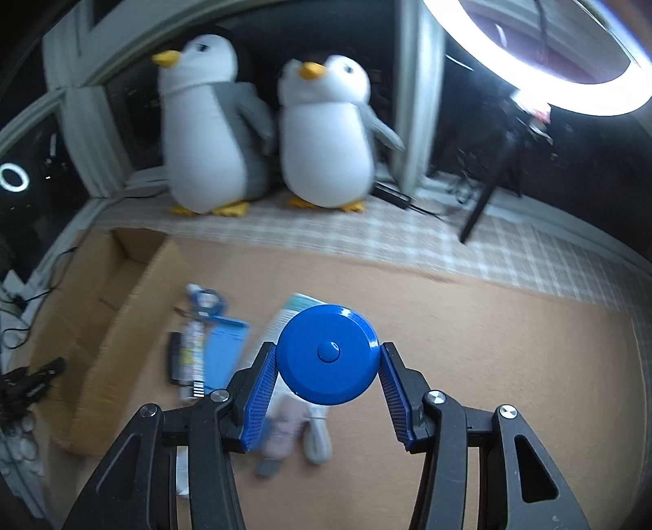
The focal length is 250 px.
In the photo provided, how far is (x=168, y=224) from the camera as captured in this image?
0.353m

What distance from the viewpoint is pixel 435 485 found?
3.9 cm

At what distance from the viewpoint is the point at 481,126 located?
238mm

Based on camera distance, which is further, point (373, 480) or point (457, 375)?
point (457, 375)

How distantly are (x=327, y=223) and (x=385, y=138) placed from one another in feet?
0.439

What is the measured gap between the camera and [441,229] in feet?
1.019

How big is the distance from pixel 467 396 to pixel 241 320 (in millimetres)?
227

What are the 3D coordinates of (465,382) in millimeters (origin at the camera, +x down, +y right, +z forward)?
(90, 126, 191)

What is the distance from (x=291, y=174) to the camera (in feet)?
0.992

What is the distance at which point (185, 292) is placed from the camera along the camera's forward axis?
0.262 meters

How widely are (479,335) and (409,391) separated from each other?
0.189 meters

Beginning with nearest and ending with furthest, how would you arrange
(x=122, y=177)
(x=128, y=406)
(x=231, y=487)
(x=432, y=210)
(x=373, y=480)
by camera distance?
(x=231, y=487) < (x=373, y=480) < (x=128, y=406) < (x=432, y=210) < (x=122, y=177)

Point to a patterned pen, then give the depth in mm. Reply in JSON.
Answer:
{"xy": [192, 359], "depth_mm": 201}

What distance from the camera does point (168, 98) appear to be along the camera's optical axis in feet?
0.720

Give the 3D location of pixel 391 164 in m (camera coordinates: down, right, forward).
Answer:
(-0.190, 0.103, 0.363)

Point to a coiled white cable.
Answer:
(318, 436)

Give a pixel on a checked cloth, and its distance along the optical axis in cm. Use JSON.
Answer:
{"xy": [509, 245], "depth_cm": 29.3}

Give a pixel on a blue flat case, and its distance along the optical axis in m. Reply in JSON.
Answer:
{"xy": [224, 351], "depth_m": 0.218}

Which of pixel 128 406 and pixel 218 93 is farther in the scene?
pixel 218 93

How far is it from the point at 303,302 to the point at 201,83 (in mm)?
298

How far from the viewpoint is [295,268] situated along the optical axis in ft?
0.914

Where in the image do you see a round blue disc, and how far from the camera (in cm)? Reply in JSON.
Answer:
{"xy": [328, 355], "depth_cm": 10.9}

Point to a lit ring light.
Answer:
[542, 78]
